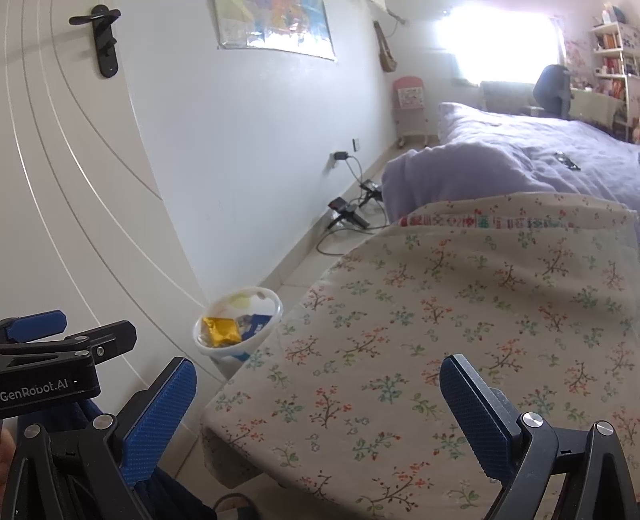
Pixel (141, 360) is at a depth of 0.5 meters.
Seen from the camera, of pixel (219, 152) and pixel (379, 125) the further one is pixel (379, 125).
Of pixel (365, 164) and pixel (138, 184), the shallower in depth is pixel (138, 184).
